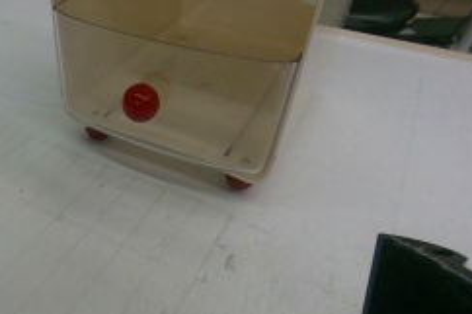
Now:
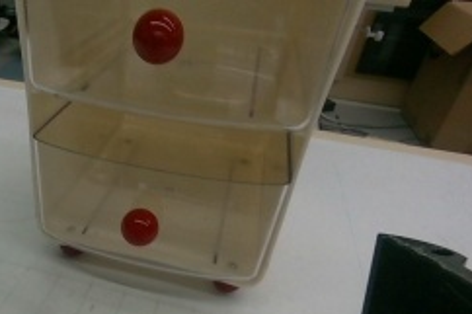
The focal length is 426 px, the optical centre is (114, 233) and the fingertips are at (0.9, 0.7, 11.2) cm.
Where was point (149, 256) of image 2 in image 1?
[156, 140]
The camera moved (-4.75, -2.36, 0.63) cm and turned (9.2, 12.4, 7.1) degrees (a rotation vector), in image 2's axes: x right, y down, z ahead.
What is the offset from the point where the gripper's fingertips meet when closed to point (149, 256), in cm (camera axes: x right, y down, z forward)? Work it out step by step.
Same point in image 1: (156, 140)
Lens distortion: small
With the camera's turn undone = (156, 140) rotated by (-9.2, -12.4, -7.1) degrees = (56, 211)
Shift in x = 56 − 149 = -93 px
Pixels from centre = 56 − 114 = -58 px
Depth = (focal length × move right − pixels from centre × move ahead) ÷ shift = (426 × (-4.75) − (-58) × 0.63) ÷ (-93) = (-2023.5 − (-36.54)) ÷ (-93) = -1986.96 ÷ (-93) = 21.4 cm
Right of the camera = (x − centre x) × depth ÷ focal length = (149 − 114) × 21.4 ÷ 426 = 1.8 cm
Down from the camera = (y − centre y) × depth ÷ focal length = (256 − 233) × 21.4 ÷ 426 = 1.2 cm
From the fingertips = (right, down, depth) − fingertips = (1.8, 1.2, 21.4) − (0.9, 0.7, 11.2) = (0.9, 0.5, 10.2) cm
Would closing now pinch that exact spot? no
